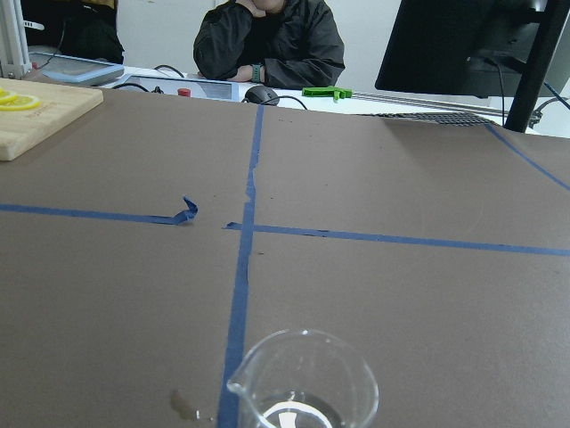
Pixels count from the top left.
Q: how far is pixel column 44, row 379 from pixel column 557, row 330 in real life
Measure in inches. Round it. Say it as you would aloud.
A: thirteen inches
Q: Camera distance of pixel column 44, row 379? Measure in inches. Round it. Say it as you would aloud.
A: eight inches
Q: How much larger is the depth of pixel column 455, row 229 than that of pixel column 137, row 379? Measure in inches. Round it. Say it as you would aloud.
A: seven inches
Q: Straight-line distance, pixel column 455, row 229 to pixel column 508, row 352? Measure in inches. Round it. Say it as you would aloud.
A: six inches
